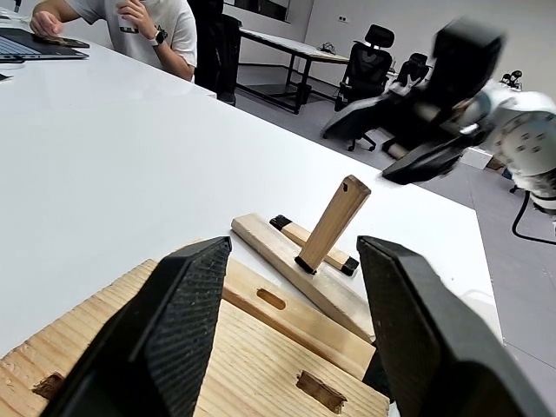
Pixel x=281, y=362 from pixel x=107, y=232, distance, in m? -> 0.24 meters.
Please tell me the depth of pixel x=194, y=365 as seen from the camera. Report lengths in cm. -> 7 centimeters.
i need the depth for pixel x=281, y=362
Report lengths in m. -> 0.20 meters.
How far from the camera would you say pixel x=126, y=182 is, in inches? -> 15 inches.
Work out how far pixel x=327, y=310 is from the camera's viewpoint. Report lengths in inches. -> 11 inches.
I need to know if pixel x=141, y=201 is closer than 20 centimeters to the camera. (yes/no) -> No.
